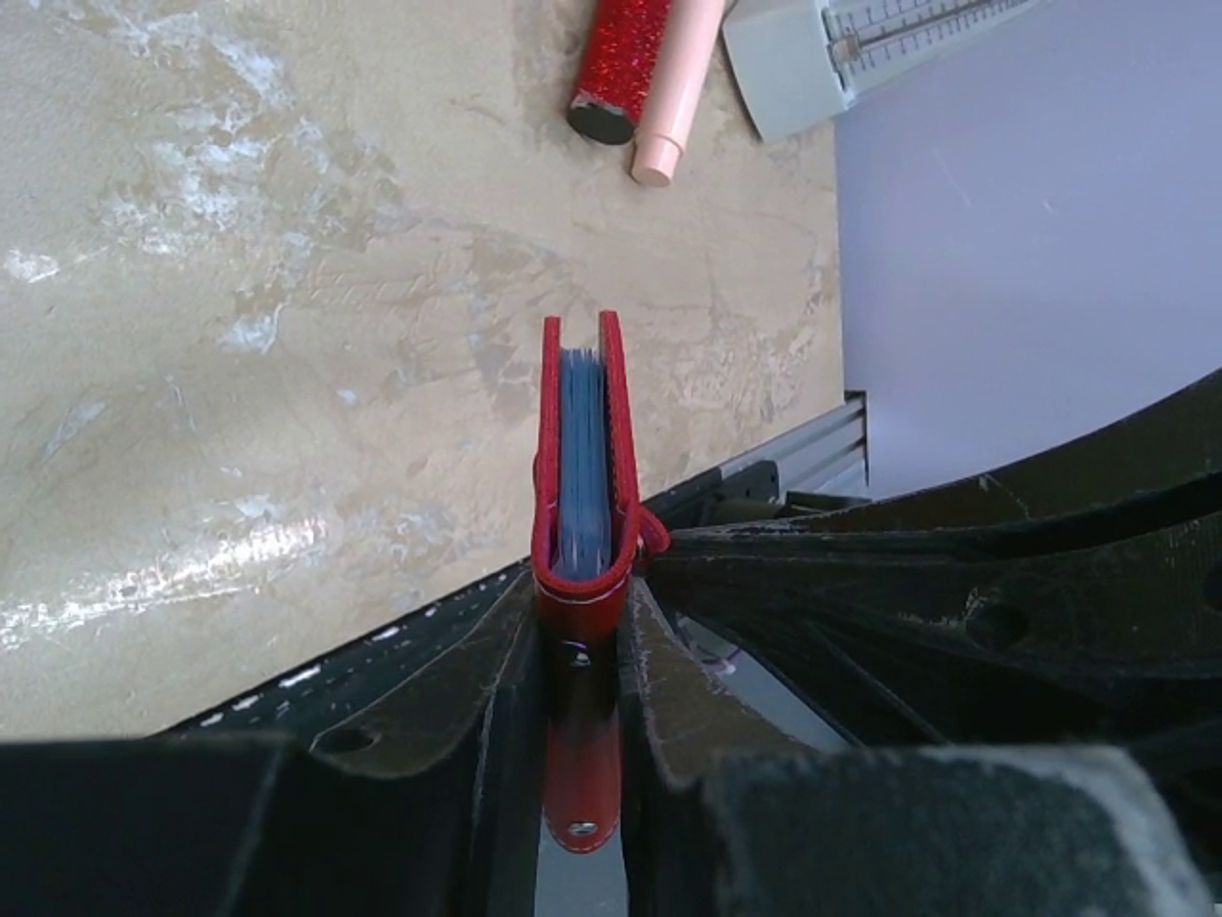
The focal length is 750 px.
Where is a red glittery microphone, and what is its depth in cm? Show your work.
Position in the image: (621, 52)
Opposite edges: (585, 57), (650, 76)
Size in pixels = √((650 - 585)² + (76 - 57)²) = 68 px
True size ≈ 3.6 cm
Distance from the camera = focal length × true size / size in pixels = 750 × 3.6 / 68 = 39.7 cm
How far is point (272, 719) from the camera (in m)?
0.307
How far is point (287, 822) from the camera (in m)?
0.035
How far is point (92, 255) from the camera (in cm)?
24.9
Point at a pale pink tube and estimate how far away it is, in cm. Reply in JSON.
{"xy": [673, 113], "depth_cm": 43.9}
